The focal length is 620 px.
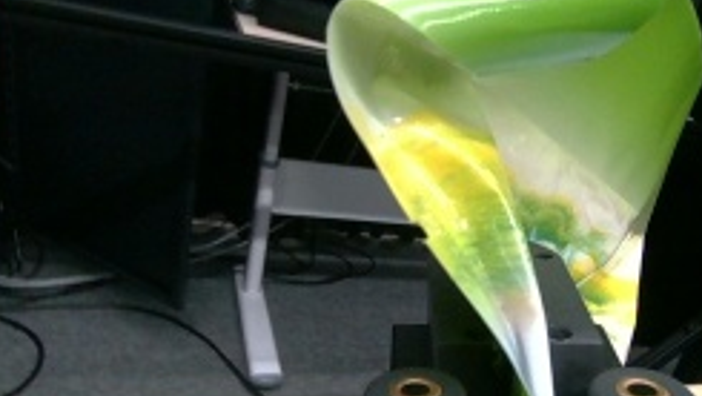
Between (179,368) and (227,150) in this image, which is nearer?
(179,368)

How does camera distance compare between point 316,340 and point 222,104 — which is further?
point 222,104

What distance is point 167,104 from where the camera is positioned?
127.1cm

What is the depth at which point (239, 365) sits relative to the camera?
4.797 ft

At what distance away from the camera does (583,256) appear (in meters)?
0.13

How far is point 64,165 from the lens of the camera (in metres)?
1.50

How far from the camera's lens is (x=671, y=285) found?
4.889 ft

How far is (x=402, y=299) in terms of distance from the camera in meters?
1.84

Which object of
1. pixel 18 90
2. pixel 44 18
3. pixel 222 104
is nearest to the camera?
pixel 44 18

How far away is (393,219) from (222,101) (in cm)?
56.7

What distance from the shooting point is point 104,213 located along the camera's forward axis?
147.3 centimetres

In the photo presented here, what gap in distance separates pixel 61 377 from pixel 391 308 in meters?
0.84

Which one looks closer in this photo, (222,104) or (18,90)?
(18,90)

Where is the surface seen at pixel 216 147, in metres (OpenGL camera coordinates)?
(-0.376, 0.139, -1.862)

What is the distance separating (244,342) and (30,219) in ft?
2.02

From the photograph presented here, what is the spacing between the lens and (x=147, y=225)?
4.607ft

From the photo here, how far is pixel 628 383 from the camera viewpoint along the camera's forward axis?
0.07 meters

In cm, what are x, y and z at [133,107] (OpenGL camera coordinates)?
(-42.8, 17.7, -132.7)

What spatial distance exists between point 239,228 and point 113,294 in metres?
0.42

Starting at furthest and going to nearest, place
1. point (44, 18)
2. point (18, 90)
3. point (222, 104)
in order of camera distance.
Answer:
point (222, 104) > point (18, 90) > point (44, 18)

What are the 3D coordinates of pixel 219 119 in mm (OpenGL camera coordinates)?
(-355, 213, -1803)

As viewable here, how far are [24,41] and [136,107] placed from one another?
341mm

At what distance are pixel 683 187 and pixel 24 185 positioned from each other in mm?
1594
